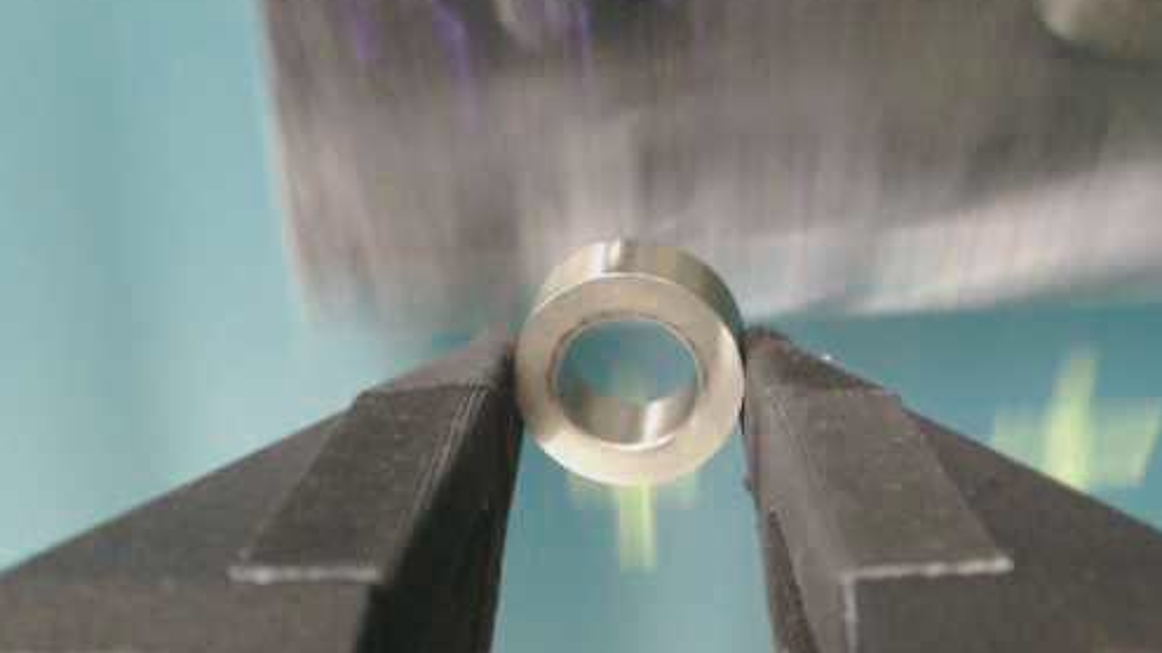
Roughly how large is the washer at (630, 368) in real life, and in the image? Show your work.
True span ≈ 2.4 cm
Edge pixels: (630, 243), (630, 485)
Span in the image = 485 − 243 = 242 px
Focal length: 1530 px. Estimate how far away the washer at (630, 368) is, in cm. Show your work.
Distance from the camera = focal length × true span ÷ span in the image = 1530 × 2.4 ÷ 242 = 15.2 cm
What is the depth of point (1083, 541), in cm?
9.5
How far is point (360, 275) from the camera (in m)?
0.22
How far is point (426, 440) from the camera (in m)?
0.12
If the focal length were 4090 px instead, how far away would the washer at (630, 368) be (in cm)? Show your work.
Distance from the camera = focal length × true span ÷ span in the image = 4090 × 2.4 ÷ 242 = 40.6 cm
